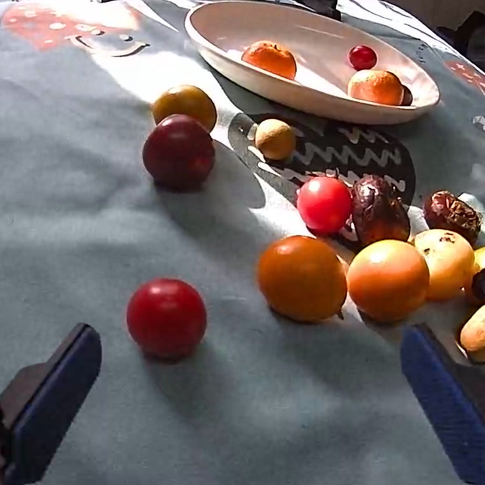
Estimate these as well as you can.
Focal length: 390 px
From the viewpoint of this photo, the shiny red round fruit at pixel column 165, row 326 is 12.9 centimeters away.
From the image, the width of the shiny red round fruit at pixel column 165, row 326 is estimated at 2.9 centimeters.
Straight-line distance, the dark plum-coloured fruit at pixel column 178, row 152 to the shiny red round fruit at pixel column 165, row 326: 9.7 centimeters.
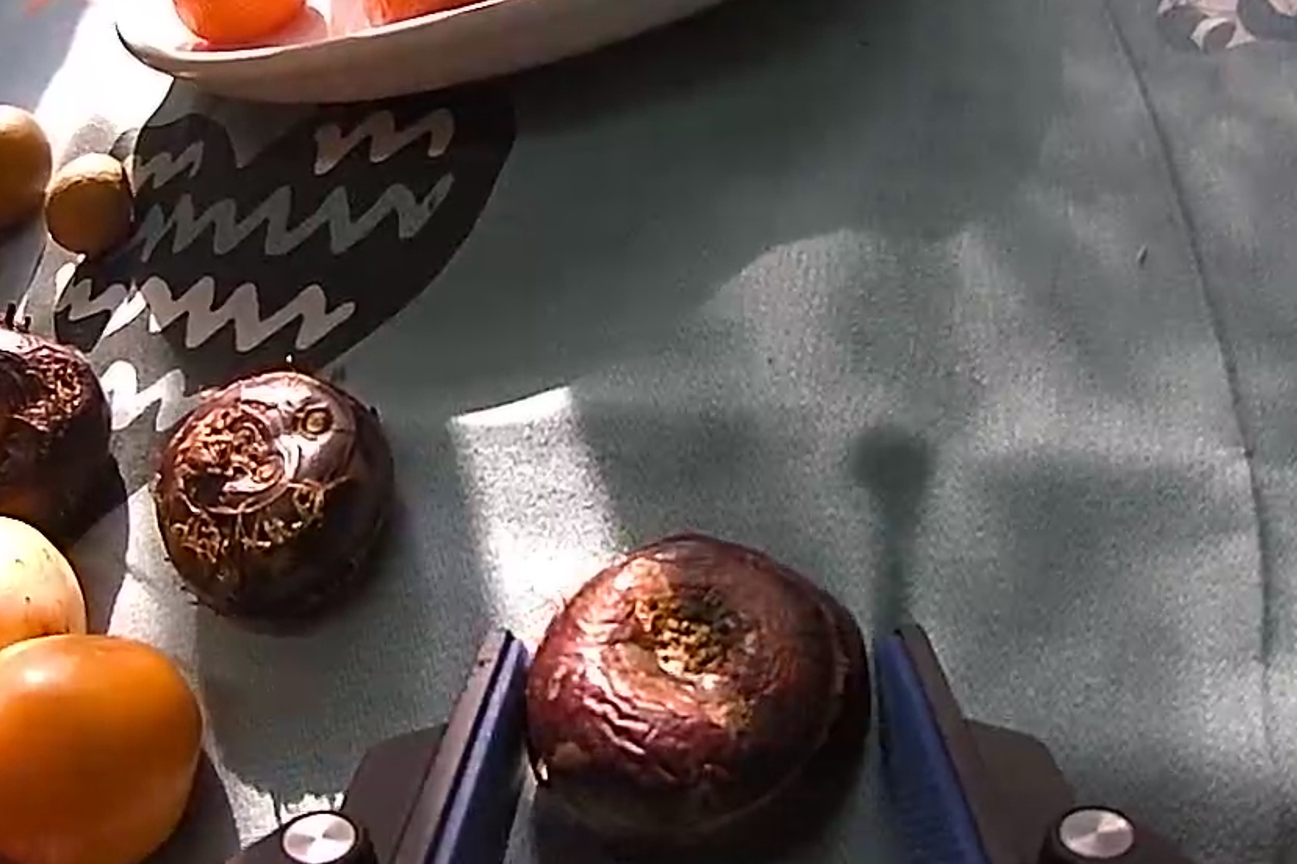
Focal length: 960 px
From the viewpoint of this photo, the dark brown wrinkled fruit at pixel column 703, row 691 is 10.7 centimeters away.
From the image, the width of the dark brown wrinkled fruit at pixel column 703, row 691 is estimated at 4.1 centimeters.
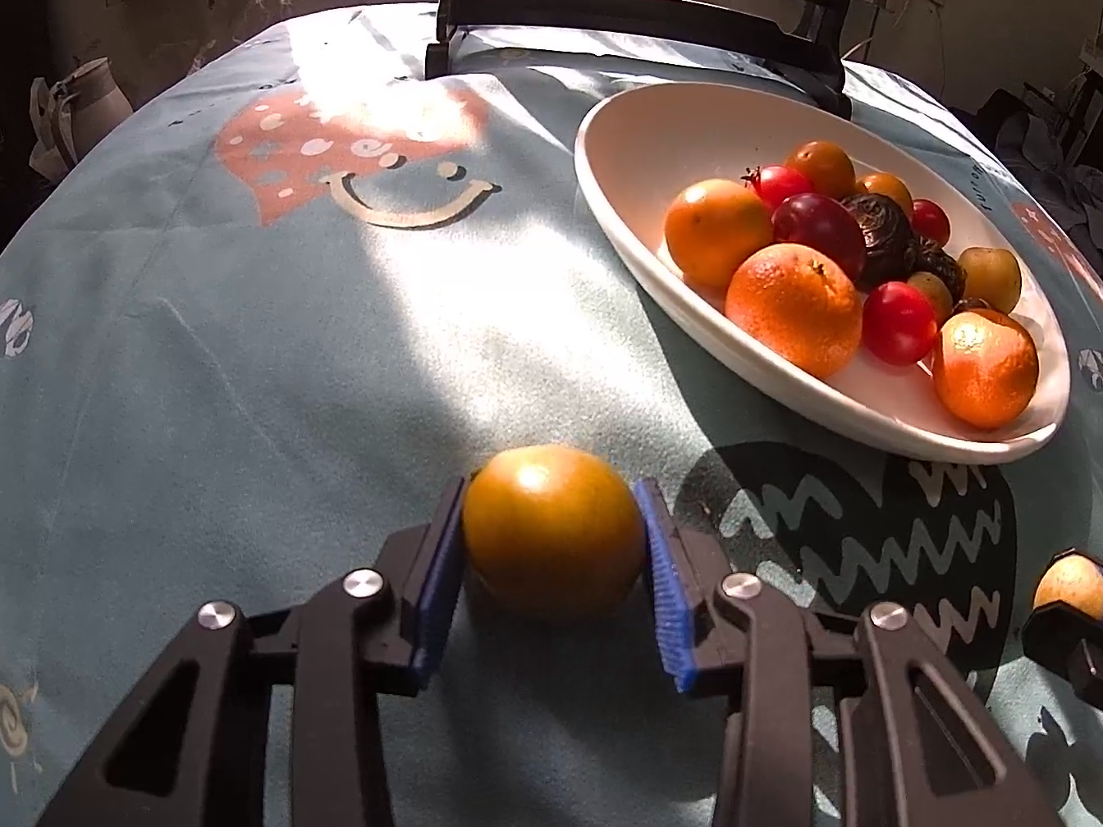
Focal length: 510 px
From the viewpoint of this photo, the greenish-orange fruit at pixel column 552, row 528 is 9.3 centimeters away.
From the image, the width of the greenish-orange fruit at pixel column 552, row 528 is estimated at 3.7 centimeters.
